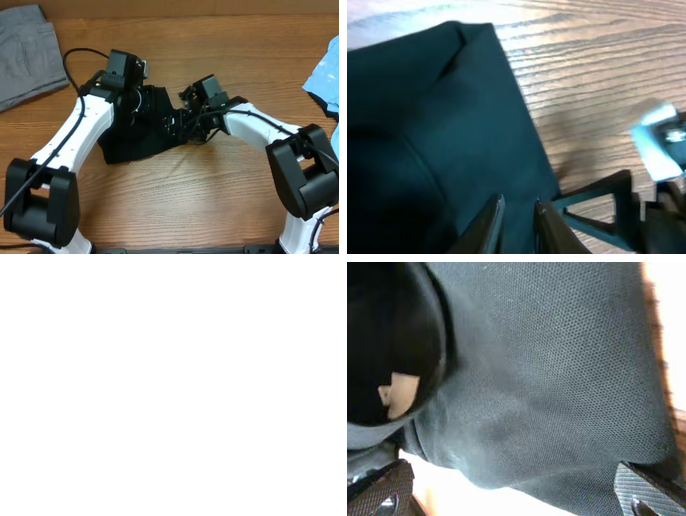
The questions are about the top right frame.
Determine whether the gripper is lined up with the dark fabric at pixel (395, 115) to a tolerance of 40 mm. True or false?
false
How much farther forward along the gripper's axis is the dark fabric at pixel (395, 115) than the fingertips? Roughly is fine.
8 cm
